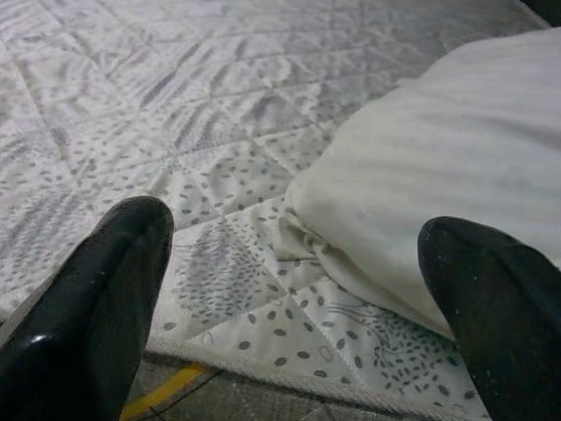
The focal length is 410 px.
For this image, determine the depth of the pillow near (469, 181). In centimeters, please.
24.1 centimeters

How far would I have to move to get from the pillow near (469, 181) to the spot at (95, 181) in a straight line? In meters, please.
0.316 meters

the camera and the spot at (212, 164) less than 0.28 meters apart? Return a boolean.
false

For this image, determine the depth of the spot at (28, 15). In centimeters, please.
64.3 centimeters

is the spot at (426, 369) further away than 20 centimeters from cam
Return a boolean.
true

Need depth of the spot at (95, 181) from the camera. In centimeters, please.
37.2 centimeters

